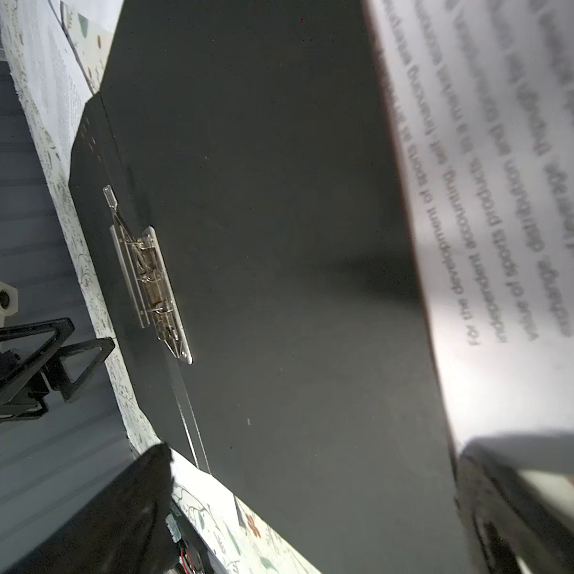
- remaining TCP advance to the metal spine clip?
- approximately 6.7 inches
- For alignment with the metal spine clip, is a rightward move of the end effector required? Answer yes or no.
- no
